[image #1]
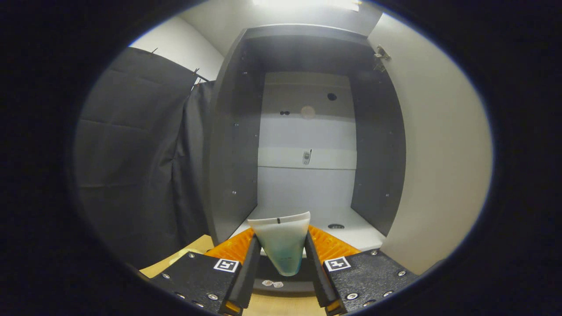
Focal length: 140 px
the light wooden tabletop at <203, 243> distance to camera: 21 inches
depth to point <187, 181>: 28 inches
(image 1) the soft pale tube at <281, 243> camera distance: 4 inches
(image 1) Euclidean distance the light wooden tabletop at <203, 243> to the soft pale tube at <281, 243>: 28 inches
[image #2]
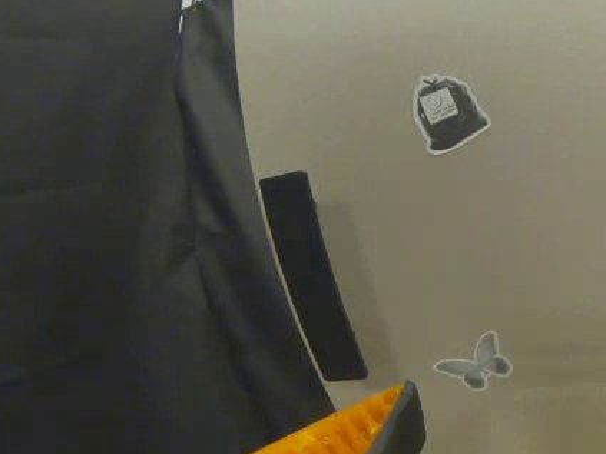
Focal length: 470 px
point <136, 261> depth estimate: 40 inches
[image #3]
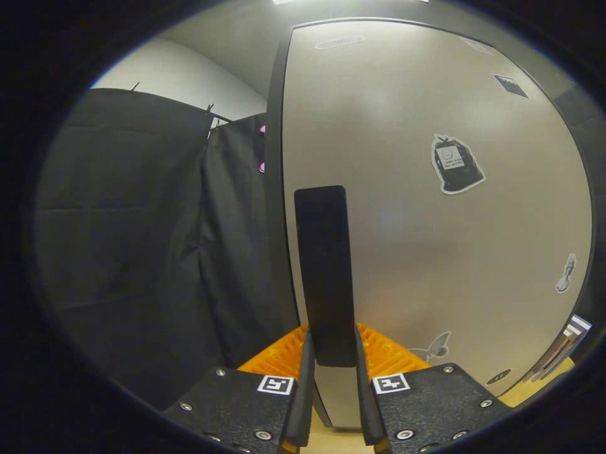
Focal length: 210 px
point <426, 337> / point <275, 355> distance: 5 inches
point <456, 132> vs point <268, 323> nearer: Point <456, 132>
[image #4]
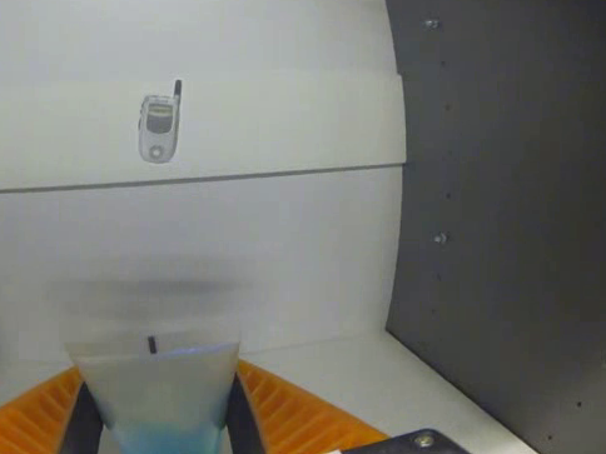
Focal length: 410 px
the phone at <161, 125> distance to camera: 10 inches
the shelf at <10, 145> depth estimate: 8 inches
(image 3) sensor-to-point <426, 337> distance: 5 inches
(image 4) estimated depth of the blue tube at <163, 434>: 5 inches
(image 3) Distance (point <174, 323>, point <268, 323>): 17 inches
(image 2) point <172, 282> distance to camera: 41 inches
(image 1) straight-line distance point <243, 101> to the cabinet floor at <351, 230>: 17 inches
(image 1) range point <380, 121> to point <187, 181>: 38 inches
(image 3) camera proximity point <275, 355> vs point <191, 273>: Point <275, 355>
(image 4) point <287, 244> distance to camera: 12 inches
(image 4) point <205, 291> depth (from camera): 11 inches
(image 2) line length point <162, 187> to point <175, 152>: 4 inches
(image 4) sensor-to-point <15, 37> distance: 8 inches
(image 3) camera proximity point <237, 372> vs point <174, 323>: Point <237, 372>
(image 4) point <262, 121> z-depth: 11 inches
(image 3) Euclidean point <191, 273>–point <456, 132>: 39 inches
